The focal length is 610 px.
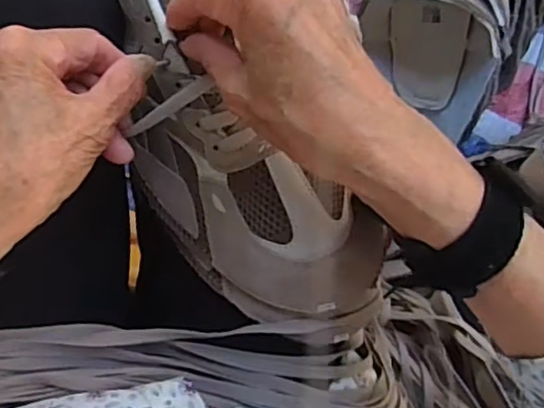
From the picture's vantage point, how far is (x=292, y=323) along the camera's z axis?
1.167 ft

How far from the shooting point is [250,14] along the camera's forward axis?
0.244 m

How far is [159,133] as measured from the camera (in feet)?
1.161

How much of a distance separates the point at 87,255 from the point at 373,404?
20.5cm

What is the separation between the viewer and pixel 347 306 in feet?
1.164

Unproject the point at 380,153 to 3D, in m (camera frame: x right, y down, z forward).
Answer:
(0.043, -0.022, 0.254)

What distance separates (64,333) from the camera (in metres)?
0.350

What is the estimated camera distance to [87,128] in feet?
0.887

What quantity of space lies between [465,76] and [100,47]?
1.852ft

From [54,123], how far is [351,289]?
0.607ft

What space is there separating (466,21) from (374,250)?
49.1cm

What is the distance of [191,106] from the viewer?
1.085ft

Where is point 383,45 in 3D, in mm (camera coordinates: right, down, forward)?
(139, -207, 787)

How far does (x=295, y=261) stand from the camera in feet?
1.074

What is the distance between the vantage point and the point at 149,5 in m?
0.318

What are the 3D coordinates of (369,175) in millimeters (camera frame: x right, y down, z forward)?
(39, -13, 257)
